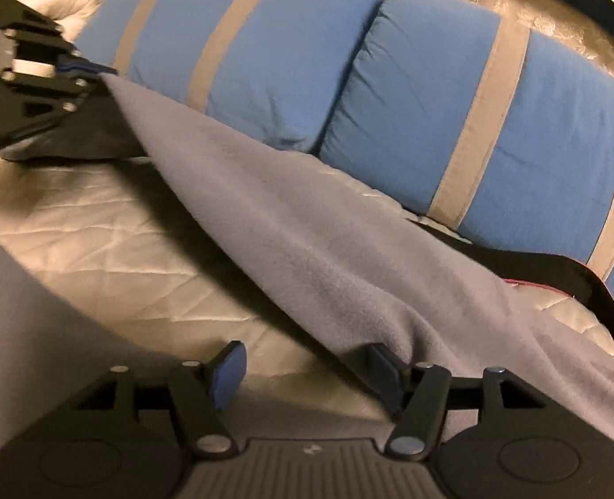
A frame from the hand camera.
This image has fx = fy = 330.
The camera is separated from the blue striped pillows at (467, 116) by 33.3 centimetres.
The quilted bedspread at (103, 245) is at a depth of 20.4 centimetres.
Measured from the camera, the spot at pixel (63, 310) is 13.9 centimetres away.
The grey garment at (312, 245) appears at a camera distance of 16.3 centimetres.
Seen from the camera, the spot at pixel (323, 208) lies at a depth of 17.2 centimetres.
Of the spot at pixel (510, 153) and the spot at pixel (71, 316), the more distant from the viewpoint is the spot at pixel (510, 153).
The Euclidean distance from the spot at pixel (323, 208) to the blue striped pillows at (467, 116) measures 27.8 centimetres.
